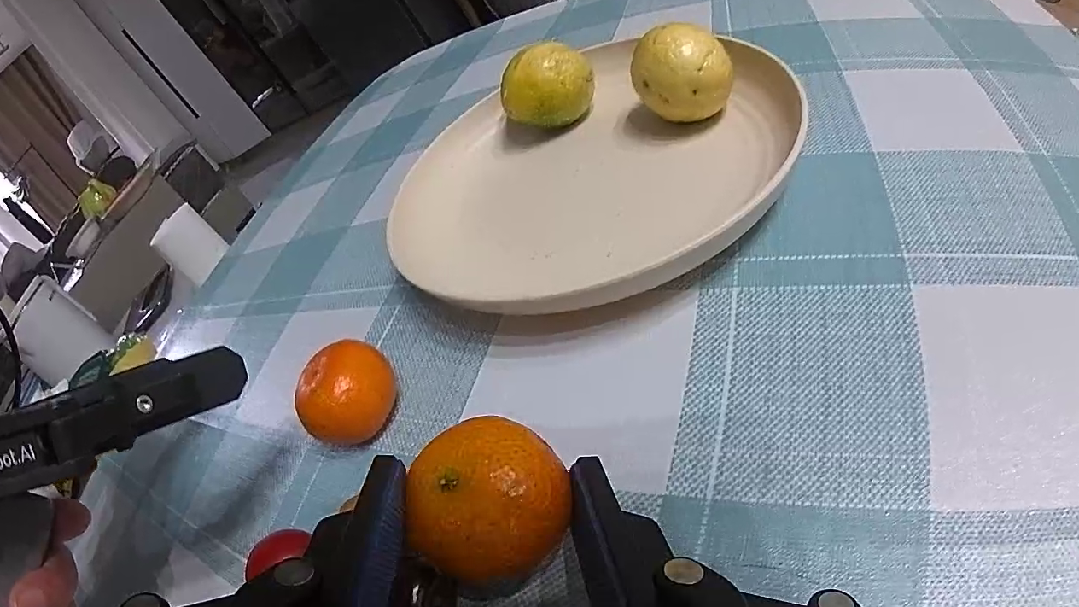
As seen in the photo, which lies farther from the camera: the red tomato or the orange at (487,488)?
red tomato

